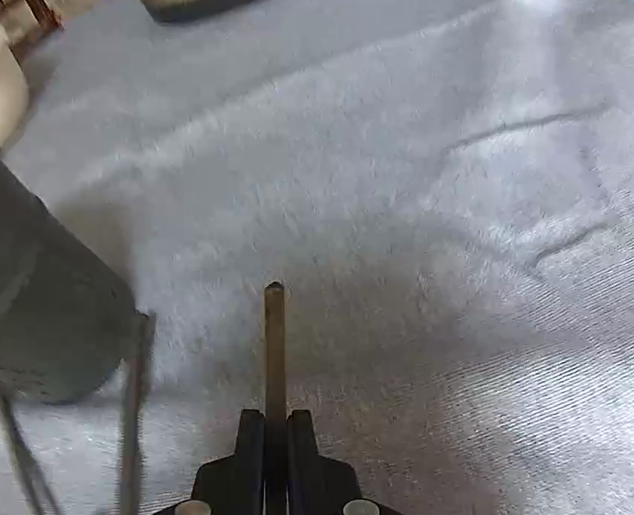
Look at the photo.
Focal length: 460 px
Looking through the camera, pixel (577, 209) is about 17.3cm away.
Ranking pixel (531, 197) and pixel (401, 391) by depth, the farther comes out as pixel (531, 197).
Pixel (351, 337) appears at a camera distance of 16.6cm.
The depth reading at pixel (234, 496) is 7.8cm.
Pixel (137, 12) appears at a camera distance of 41.4cm.
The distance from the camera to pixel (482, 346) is 15.3cm.
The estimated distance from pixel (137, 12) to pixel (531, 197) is 43.6cm.
